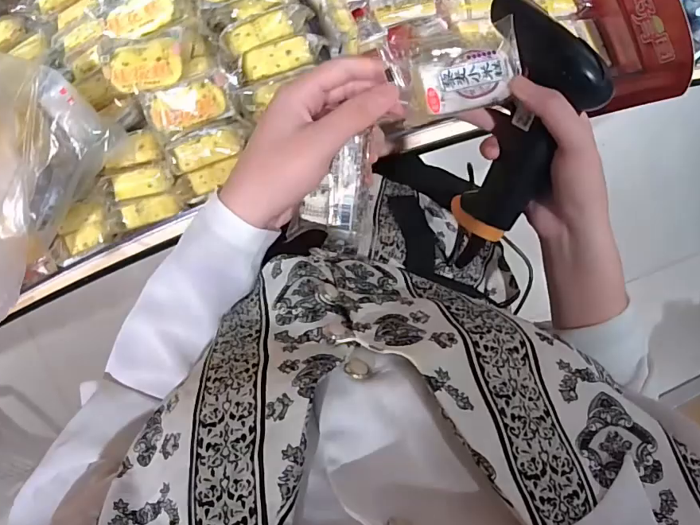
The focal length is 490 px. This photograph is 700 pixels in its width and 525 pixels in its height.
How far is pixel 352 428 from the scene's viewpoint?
19.8cm

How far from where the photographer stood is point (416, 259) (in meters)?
0.370

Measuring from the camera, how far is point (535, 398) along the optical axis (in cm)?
20.0

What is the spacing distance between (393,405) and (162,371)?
163 mm

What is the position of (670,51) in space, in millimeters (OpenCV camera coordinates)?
(288, -199, 342)

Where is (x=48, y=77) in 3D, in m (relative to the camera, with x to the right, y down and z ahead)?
(-0.225, -0.148, 0.301)

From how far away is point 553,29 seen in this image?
25.6 centimetres

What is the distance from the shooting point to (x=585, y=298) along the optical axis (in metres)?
0.305

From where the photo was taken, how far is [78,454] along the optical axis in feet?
0.842

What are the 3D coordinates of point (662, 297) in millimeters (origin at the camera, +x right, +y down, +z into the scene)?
(1087, 91, 1447)

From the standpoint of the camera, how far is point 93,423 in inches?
10.55

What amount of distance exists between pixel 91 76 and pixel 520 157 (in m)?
0.344

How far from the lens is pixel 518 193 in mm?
307

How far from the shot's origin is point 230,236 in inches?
10.91
